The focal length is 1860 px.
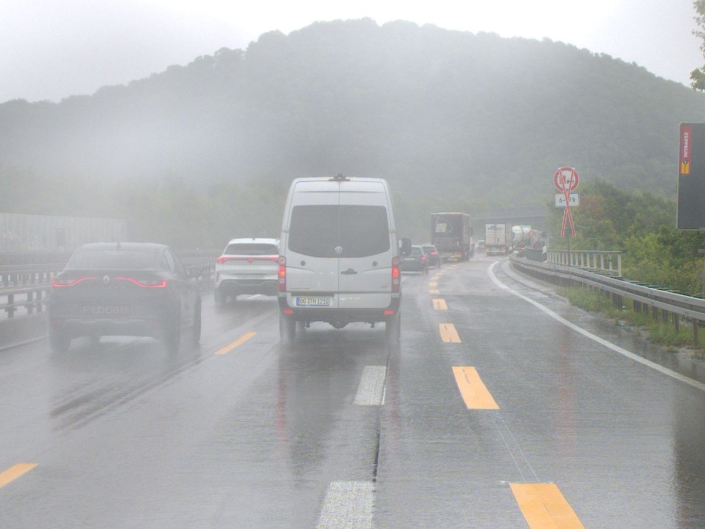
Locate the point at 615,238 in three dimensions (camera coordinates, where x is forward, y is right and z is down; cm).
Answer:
(5373, 761, -74)

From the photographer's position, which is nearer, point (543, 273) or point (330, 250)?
point (330, 250)

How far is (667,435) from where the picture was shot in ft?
175

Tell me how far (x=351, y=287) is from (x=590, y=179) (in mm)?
25970

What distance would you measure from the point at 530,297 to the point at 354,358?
2582cm

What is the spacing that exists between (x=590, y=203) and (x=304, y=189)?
85.4 feet

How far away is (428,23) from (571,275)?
27.4 ft

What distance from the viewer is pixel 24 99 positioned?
5306 centimetres

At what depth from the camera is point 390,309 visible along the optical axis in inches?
1137

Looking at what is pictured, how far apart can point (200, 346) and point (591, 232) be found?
30.2 m

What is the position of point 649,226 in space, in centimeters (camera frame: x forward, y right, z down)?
(5353, 858, -108)

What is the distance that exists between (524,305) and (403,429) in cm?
2561

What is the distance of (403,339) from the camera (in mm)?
28762

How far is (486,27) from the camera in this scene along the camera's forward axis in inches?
2108

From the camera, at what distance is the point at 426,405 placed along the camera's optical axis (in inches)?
1126

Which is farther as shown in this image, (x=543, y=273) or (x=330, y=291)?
(x=543, y=273)

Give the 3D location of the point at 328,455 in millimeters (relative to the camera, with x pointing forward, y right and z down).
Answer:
(28749, -379, 2935)

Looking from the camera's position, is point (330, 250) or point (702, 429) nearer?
point (330, 250)

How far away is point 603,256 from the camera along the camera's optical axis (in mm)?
53807

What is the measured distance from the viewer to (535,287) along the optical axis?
54.0 metres

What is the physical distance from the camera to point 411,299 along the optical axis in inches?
1139
